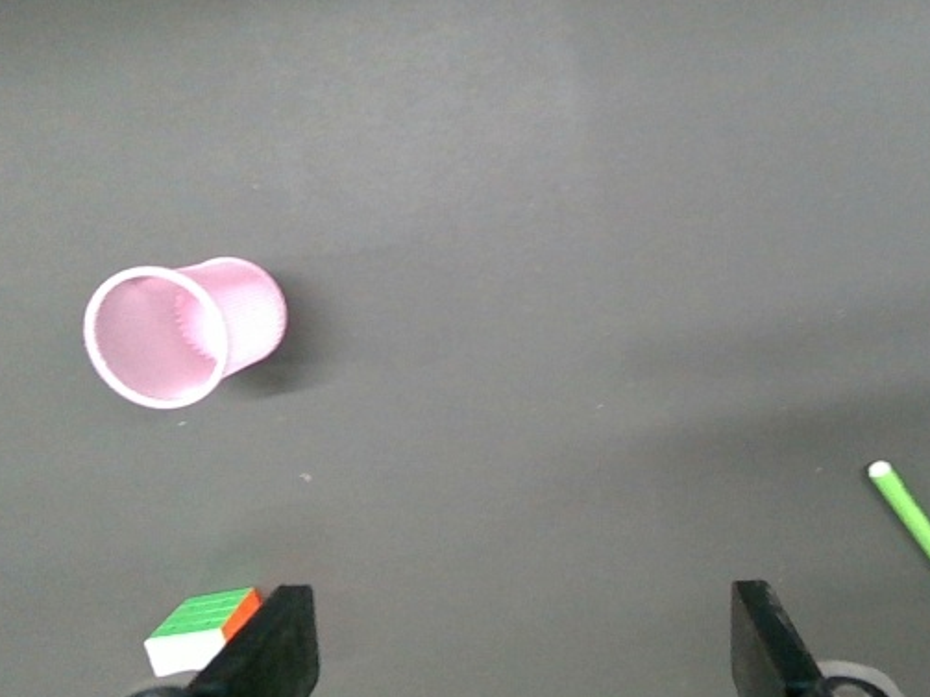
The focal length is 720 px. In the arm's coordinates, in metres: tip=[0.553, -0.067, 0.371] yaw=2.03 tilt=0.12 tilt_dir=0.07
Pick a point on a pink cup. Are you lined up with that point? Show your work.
Pink cup: pixel (169, 331)
Going straight down, the gripper lands at: (579, 345)
Offset right in the picture: about -0.284 m
Offset up in the picture: about 0.021 m
Picture right, in the arm's axes = (cos(yaw), sin(yaw)) = (cos(2.03), sin(2.03)) = (-0.443, 0.896)
Picture up, in the arm's axes = (-sin(yaw), cos(yaw)) = (-0.896, -0.443)
Move = offset right * picture right + offset up * picture up = -0.284 * (-0.443, 0.896) + 0.021 * (-0.896, -0.443) = (0.107, -0.264) m
Goal = tip + move = (0.553, -0.067) + (0.107, -0.264) = (0.660, -0.331) m
Length of the move = sqrt(0.107^2 + (-0.264)^2) = 0.285 m
Lined up (within 0.02 m)? 0.285 >= 0.02, so no
